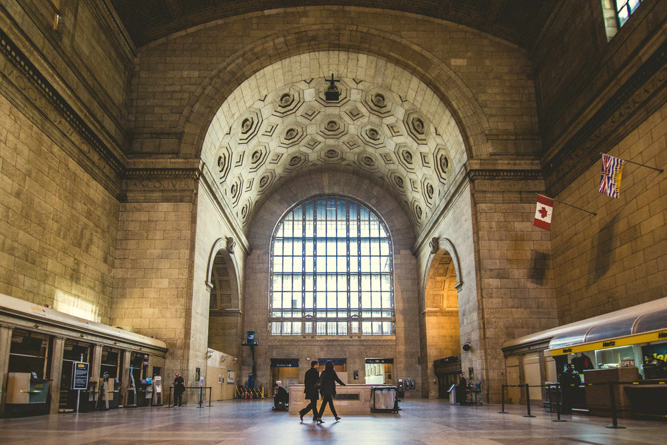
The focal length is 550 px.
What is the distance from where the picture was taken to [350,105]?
26719 mm

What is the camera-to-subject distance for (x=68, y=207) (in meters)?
16.2

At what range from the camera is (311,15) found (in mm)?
22219

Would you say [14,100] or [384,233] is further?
[384,233]

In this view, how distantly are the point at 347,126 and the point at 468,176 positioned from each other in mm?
9738

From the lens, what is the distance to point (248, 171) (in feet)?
91.7

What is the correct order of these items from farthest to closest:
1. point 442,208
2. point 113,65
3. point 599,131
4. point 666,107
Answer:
point 442,208
point 113,65
point 599,131
point 666,107

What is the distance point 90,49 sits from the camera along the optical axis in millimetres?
18094

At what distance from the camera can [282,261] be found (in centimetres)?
3356

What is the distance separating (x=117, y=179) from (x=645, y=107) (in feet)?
55.9

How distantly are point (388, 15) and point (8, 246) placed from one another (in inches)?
647

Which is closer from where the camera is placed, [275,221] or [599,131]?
[599,131]

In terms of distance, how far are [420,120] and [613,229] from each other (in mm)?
10795

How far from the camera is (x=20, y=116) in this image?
13.8 meters

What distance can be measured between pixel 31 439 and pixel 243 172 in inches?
836

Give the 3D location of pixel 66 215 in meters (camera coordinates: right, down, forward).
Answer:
(-7.90, -0.20, 16.12)

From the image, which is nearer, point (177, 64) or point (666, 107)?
point (666, 107)

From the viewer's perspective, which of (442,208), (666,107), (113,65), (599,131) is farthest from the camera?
(442,208)

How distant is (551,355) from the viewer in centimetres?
1478

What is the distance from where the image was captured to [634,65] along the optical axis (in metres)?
14.6

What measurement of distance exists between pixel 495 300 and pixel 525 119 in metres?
7.29

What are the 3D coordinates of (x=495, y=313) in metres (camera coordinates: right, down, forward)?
(5.75, 3.24, 19.31)

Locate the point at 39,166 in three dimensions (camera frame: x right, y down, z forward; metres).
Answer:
(-7.94, -1.51, 14.73)
